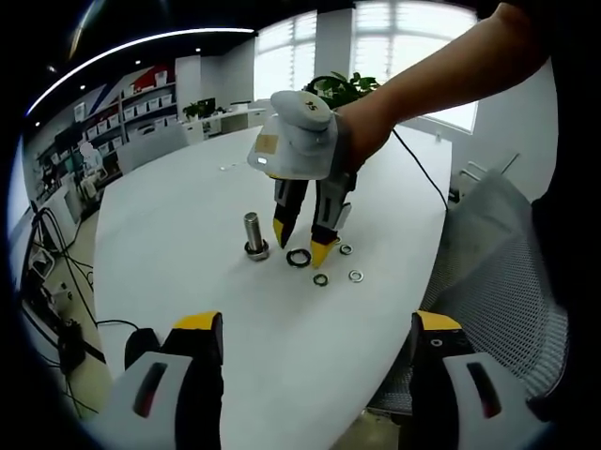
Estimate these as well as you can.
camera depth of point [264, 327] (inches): 7.7
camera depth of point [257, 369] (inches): 6.2
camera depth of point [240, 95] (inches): 136.6
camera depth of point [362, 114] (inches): 7.0
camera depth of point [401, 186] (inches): 19.6
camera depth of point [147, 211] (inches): 14.6
